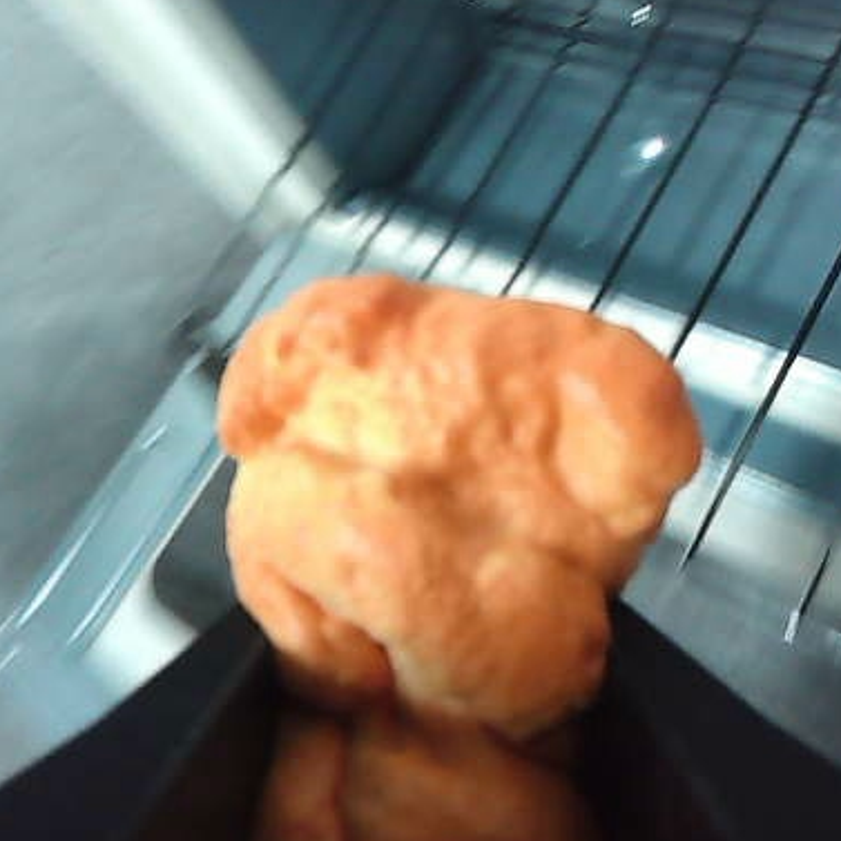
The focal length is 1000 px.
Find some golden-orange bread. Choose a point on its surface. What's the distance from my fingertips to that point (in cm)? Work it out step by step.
Where the fingertips would meet: pixel (431, 604), depth ≈ 12.3 cm
Golden-orange bread: pixel (384, 806), depth ≈ 9.0 cm
Forward = object depth - fingertip depth = 9.0 - 12.3 = -3.3 cm
Right of the fingertips ≈ -0.4 cm
Down from the fingertips ≈ 1.0 cm
Distance = sqrt(forward^2 + right^2 + down^2) = sqrt((-3.3)^2 + (-0.4)^2 + 1.0^2) = 3.5 cm
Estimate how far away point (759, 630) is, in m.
0.264
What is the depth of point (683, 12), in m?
0.323
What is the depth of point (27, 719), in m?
0.346
